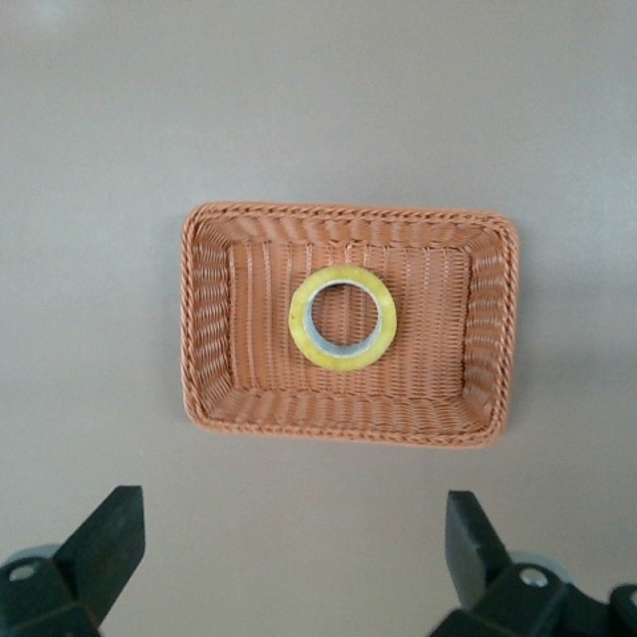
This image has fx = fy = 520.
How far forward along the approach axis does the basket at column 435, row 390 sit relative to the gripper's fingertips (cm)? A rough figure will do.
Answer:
42 cm.
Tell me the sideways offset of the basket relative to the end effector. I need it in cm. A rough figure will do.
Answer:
Right: 13 cm.
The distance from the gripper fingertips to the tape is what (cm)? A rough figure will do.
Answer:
39 cm.
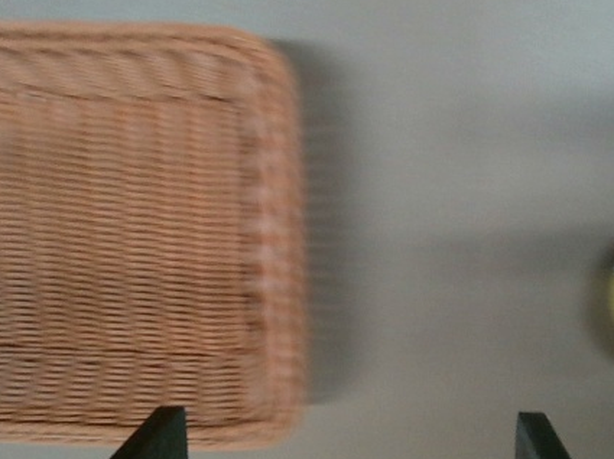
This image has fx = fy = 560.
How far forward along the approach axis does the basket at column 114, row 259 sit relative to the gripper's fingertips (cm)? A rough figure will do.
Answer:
20 cm.
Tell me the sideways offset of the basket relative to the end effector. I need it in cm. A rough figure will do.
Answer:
Left: 17 cm.
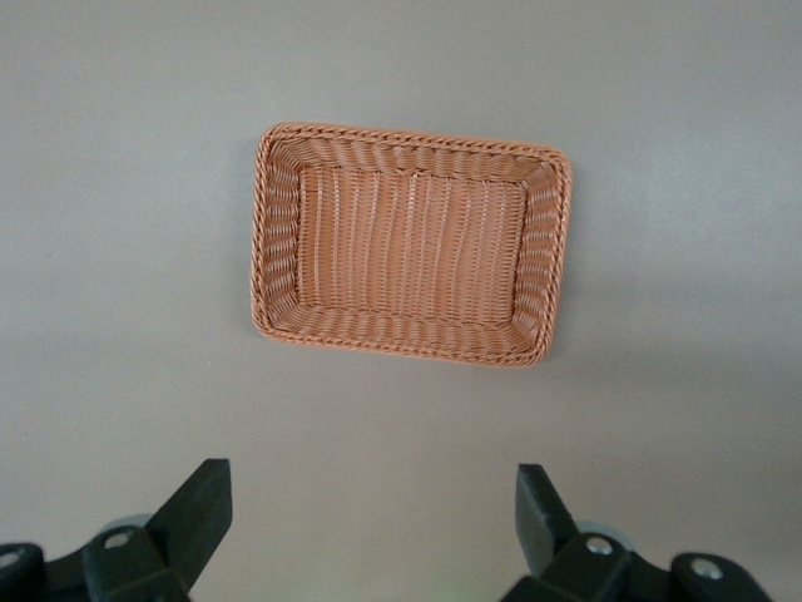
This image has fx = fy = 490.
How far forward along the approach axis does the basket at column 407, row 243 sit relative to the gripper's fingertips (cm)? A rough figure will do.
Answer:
43 cm.
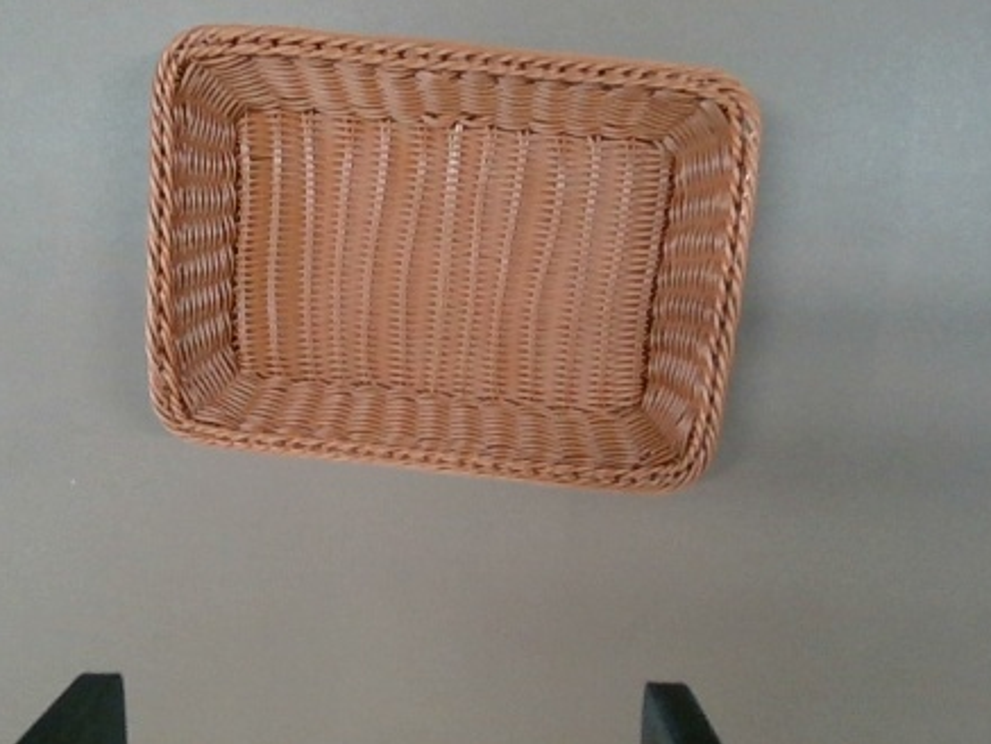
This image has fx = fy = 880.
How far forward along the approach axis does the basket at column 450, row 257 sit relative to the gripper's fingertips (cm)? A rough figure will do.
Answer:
41 cm.
